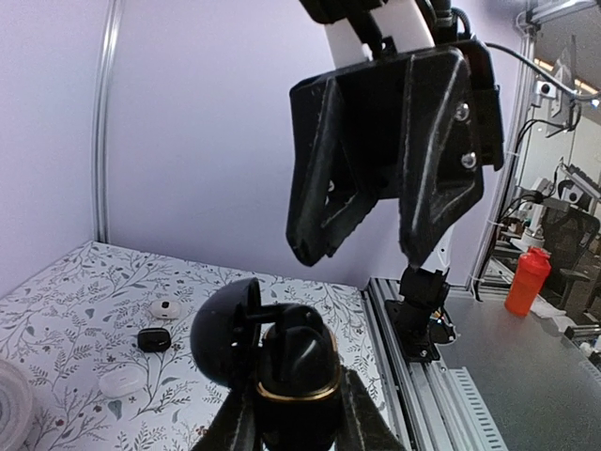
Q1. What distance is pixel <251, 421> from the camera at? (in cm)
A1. Maybe 7.3 centimetres.

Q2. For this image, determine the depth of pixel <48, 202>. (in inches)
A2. The camera is 22.0 inches from pixel <48, 202>.

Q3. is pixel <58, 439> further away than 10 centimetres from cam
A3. Yep.

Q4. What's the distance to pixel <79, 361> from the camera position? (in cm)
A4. Roughly 36.4 centimetres.

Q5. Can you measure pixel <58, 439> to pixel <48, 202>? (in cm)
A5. Roughly 51.3 centimetres.

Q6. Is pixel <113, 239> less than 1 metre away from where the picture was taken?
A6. Yep.

